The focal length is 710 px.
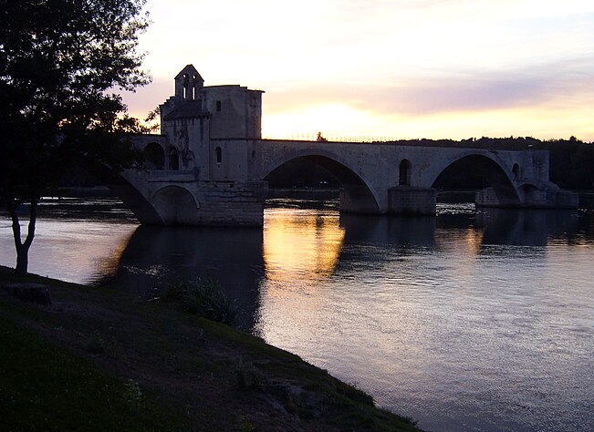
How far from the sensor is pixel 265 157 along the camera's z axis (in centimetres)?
5006

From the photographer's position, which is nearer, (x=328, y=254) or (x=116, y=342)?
(x=116, y=342)

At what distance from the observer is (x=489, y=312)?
67.8 feet

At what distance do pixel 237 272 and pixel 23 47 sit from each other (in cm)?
1391

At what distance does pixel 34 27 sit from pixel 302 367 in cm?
1047

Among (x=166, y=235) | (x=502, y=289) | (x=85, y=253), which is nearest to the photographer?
(x=502, y=289)

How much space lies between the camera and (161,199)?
155 feet

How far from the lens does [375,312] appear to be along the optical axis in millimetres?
20259

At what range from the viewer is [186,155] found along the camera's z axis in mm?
48299

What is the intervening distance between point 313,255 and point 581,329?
17.0 m

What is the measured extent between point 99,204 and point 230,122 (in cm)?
2919

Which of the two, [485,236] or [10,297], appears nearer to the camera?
[10,297]

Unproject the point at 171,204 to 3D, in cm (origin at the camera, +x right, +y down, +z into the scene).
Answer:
(-844, -77, 4816)

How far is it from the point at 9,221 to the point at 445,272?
3512 cm

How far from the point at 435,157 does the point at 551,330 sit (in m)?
50.0

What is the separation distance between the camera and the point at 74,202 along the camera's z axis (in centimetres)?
7433

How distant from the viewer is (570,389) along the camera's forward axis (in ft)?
44.2

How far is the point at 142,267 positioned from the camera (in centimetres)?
2863

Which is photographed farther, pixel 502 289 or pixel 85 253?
pixel 85 253

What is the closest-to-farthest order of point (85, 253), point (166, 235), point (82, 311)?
point (82, 311)
point (85, 253)
point (166, 235)

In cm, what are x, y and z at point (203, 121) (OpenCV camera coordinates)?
(-632, -635, 4800)

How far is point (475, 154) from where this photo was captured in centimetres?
7160

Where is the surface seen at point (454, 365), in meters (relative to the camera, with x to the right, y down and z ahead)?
(3.30, 3.12, 14.85)
